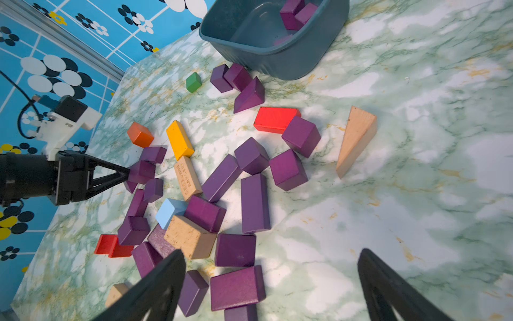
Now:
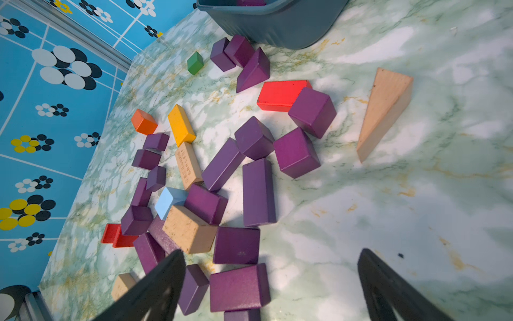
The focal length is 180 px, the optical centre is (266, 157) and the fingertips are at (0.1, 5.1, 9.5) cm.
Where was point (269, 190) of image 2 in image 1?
[264, 201]
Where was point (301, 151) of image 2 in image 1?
[292, 169]
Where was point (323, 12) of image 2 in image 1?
[311, 56]
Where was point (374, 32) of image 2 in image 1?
[350, 73]
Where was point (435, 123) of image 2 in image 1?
[394, 149]
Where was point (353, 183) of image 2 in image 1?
[334, 196]
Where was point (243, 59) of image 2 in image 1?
[241, 84]
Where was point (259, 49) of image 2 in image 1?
[256, 78]
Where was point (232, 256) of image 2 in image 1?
[231, 259]
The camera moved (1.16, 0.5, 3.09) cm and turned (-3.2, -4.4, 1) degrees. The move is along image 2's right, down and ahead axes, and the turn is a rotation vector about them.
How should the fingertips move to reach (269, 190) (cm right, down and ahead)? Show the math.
Same point in image 1: (264, 201)
Lens distortion: small
Corrected for the turn = (264, 201) rotated by (3.2, 4.4, -1) degrees = (278, 190)
Parallax in x = 278 - 269 = 9 px, too small to triangulate
Estimated depth: about 17.4 cm
Right of the camera: about 0.3 cm
Down from the camera: about 3.0 cm
Offset = (right, down, depth) - fingertips = (0.3, 3.0, 17.4) - (0.1, 5.1, 9.5) = (0.2, -2.1, 7.9) cm
Between the fingers? no
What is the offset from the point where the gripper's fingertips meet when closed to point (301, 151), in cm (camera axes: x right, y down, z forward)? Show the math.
Same point in image 1: (292, 169)
Lens distortion: small
Corrected for the turn = (292, 169) rotated by (3.2, 4.4, -1) degrees = (306, 158)
Parallax in y = 158 - 151 = 7 px, too small to triangulate
Estimated depth: about 14.7 cm
Right of the camera = (x - centre x) * depth / focal length = (301 - 266) * 14.7 / 180 = 2.9 cm
Down from the camera = (y - centre y) * depth / focal length = (151 - 157) * 14.7 / 180 = -0.5 cm
Offset = (right, down, depth) - fingertips = (2.9, -0.5, 14.7) - (0.1, 5.1, 9.5) = (2.8, -5.6, 5.2) cm
Between the fingers? no
